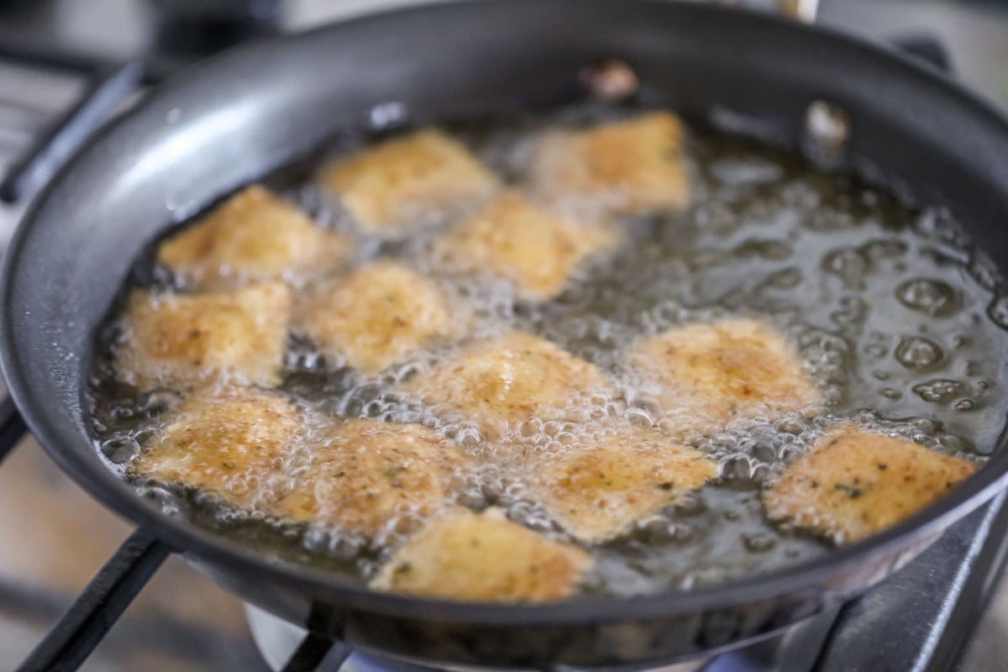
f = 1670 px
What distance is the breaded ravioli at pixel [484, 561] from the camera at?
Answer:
453 mm
